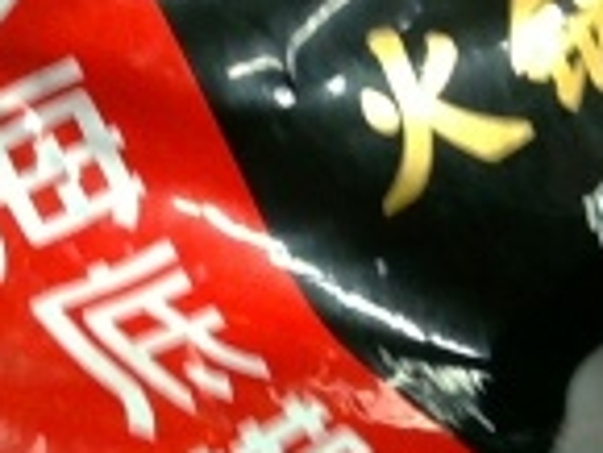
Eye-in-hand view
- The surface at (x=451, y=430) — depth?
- Roughly 8 cm
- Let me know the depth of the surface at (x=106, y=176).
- Roughly 7 cm
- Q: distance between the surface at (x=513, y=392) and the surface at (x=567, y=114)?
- Roughly 3 cm
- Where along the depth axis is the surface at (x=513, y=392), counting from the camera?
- Roughly 8 cm
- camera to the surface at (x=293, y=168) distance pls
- Roughly 8 cm
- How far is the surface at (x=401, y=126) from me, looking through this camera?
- Roughly 8 cm
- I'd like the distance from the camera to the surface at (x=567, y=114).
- Roughly 9 cm
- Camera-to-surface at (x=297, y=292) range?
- Roughly 7 cm
